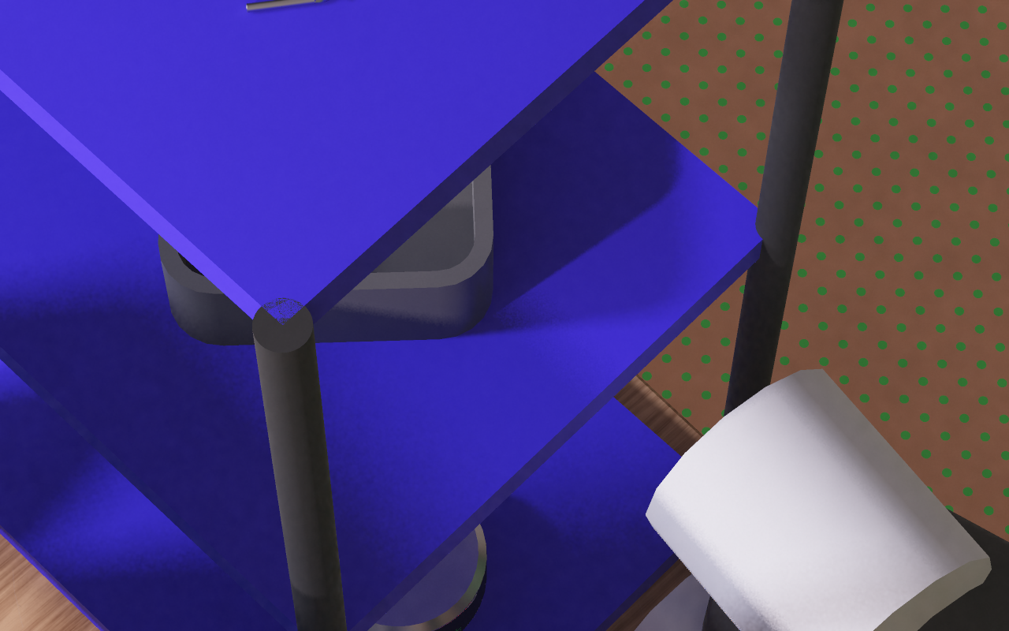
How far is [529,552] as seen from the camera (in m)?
1.601

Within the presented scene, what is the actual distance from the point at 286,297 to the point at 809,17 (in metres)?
0.274

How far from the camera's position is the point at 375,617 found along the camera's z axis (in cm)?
128.3

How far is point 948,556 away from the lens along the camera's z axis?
124.8cm

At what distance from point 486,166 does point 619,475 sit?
59.8 cm

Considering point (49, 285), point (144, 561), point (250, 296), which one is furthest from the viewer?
point (144, 561)

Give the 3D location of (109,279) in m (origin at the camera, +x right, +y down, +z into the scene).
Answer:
(-0.163, -0.015, 1.333)

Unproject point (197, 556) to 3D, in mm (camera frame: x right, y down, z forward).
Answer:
(-152, 119, 1599)

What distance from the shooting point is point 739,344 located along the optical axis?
1441 millimetres

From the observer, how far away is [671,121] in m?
2.624

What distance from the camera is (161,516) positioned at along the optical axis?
160.8 cm

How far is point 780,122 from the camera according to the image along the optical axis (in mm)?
1255

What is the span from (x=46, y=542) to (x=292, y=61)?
619 millimetres

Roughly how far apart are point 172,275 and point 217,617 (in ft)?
1.135

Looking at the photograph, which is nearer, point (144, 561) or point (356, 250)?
point (356, 250)

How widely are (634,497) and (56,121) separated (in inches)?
25.22

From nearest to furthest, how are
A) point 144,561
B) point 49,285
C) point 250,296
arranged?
point 250,296, point 49,285, point 144,561

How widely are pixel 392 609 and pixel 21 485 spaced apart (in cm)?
20.6

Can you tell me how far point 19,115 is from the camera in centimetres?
136.6

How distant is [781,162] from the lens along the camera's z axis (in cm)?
127.9

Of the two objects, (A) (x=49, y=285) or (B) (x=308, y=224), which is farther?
(A) (x=49, y=285)

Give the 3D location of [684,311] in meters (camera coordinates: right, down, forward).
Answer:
(0.074, -0.001, 1.328)
